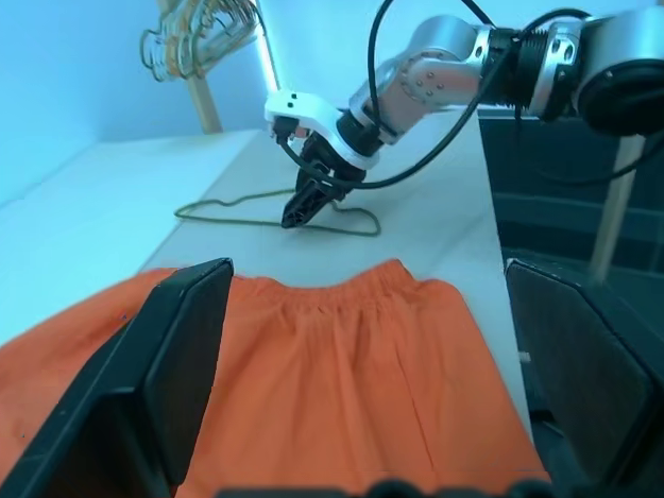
Let me know how far beyond the spot at [620, 301] the spot at [221, 176] sits along the viewing direction. Answer: About 23 inches
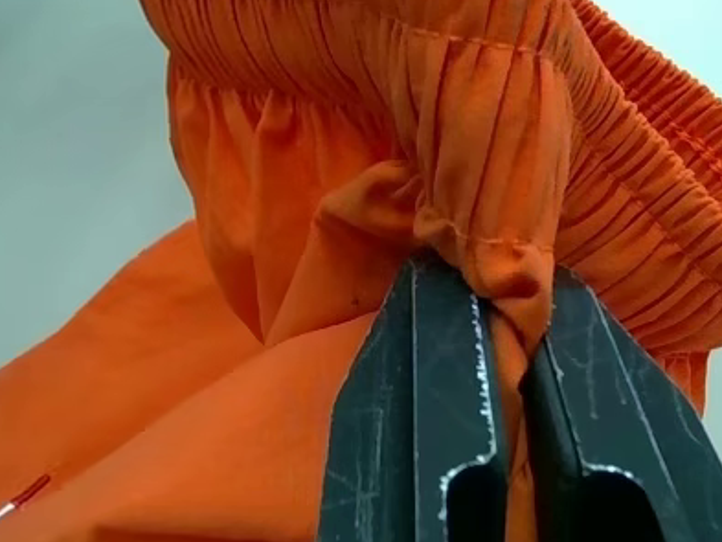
Let me know how far beyond the spot at [678, 449] the spot at [282, 372] sits along the viewing direction. Answer: About 2 inches
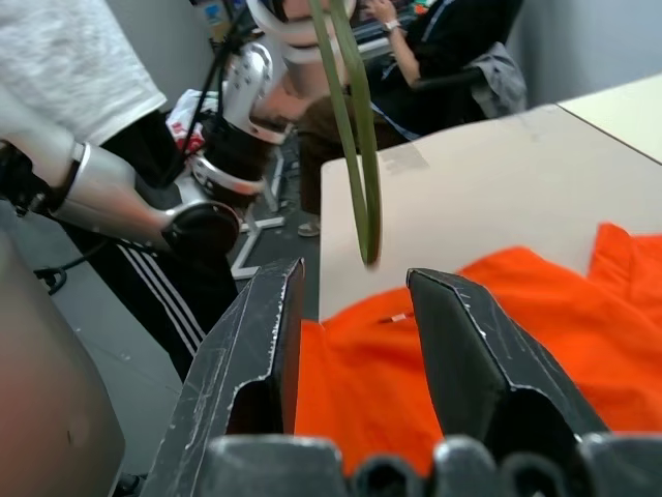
Let me know how far beyond the spot at [501, 403] the spot at [90, 30] sits along the viewing direction. Answer: About 26 inches
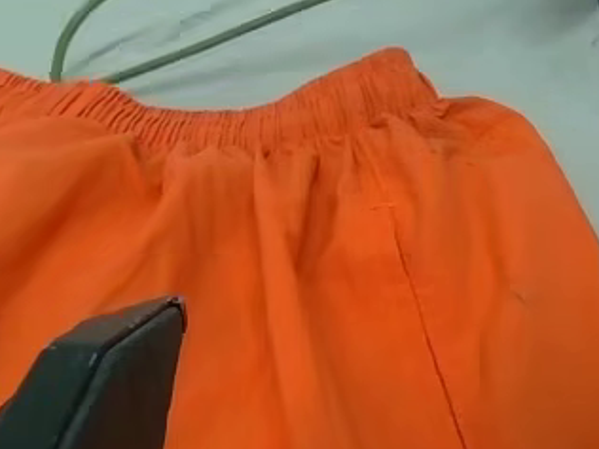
Let me know how far beyond the spot at [338, 300] the spot at [86, 124] sits along the viewing direction. Answer: About 3 inches
